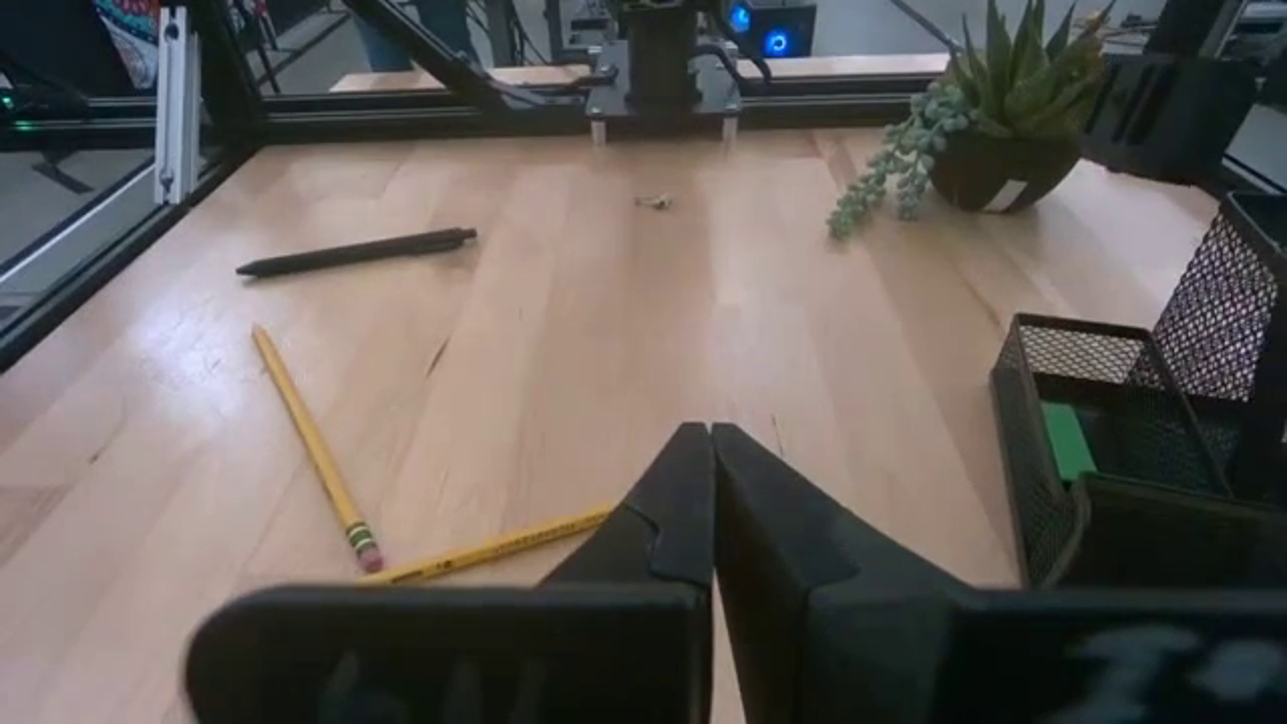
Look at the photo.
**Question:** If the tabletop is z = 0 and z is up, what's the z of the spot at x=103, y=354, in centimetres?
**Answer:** 0.0

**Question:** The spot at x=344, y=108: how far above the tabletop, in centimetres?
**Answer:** 1.9

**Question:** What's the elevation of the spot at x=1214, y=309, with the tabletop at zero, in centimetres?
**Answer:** 6.1

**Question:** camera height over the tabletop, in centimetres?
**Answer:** 21.1

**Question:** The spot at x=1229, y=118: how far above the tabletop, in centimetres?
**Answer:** 13.7

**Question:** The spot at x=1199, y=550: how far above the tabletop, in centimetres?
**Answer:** 2.9

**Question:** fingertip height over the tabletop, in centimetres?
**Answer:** 12.6

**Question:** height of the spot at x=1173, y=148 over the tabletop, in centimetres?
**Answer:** 12.8

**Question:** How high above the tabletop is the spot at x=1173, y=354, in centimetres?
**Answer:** 3.0

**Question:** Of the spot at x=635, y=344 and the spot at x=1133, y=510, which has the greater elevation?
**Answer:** spot at x=1133, y=510

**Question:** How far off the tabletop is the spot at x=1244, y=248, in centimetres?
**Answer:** 8.8

